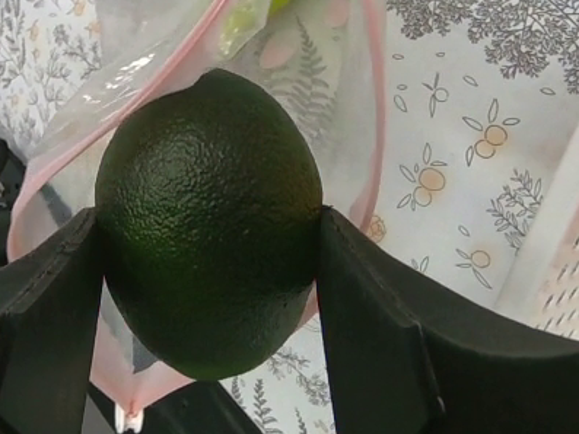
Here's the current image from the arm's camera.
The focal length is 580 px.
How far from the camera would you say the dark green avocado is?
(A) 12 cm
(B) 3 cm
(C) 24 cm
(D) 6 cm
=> A
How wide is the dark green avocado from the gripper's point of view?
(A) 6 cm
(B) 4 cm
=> A
